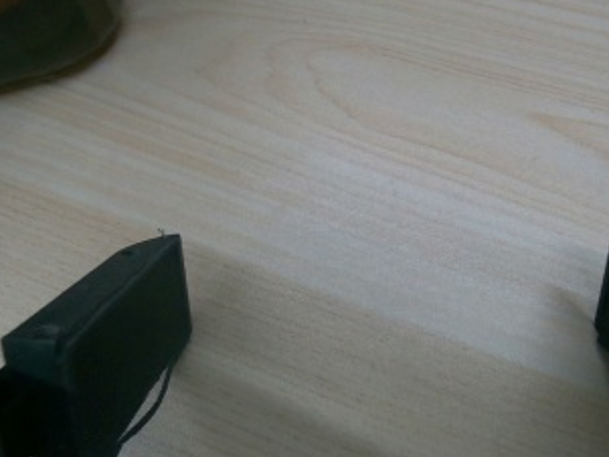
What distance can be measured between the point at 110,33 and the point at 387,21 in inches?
3.61

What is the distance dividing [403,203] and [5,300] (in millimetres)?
98

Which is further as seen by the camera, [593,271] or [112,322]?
[593,271]

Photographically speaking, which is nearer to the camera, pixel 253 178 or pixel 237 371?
pixel 237 371

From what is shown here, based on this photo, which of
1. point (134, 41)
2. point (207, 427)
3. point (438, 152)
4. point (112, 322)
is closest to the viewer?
point (112, 322)

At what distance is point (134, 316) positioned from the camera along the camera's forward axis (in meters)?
0.070

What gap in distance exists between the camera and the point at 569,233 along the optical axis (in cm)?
10.3

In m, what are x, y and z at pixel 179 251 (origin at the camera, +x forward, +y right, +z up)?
(0.083, -0.022, -0.004)

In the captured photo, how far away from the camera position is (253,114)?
5.10 inches

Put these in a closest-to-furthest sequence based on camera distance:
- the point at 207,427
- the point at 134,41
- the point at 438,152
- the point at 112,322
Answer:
the point at 112,322 → the point at 207,427 → the point at 438,152 → the point at 134,41

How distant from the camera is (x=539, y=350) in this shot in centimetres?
9.1

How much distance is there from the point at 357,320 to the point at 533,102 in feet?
0.273

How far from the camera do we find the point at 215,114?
131mm

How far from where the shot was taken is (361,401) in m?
0.091

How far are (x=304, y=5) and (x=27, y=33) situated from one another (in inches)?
3.52

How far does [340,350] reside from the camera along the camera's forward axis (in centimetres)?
9.7

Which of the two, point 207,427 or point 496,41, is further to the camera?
point 496,41

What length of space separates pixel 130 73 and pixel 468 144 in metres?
0.105

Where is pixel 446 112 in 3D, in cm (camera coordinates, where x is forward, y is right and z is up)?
(12.3, 4.1, 3.4)

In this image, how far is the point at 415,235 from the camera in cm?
10.7

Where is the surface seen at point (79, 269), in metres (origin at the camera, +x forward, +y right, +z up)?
(0.112, -0.054, -0.010)

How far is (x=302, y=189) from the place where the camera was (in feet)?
0.382
